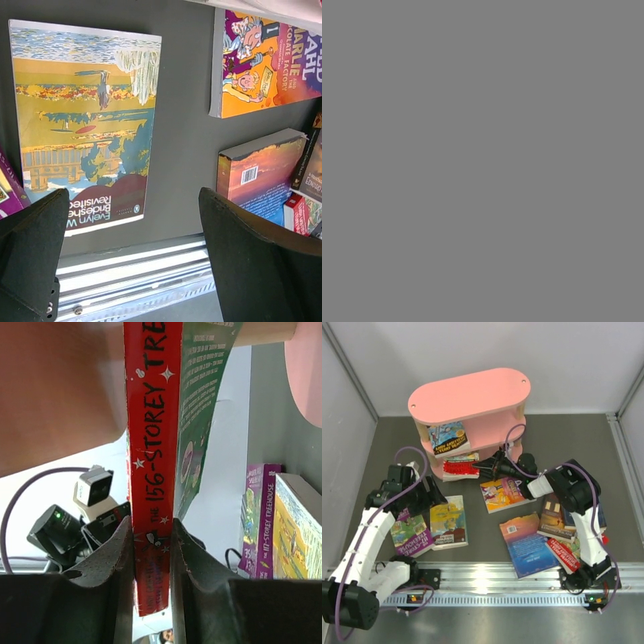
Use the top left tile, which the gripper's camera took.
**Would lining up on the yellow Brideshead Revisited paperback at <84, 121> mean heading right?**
No.

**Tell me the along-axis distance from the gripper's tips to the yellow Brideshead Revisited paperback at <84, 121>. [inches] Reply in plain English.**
Counting only the direction the gripper points, the yellow Brideshead Revisited paperback at <84, 121> is ahead of the jaw tips by 4 inches.

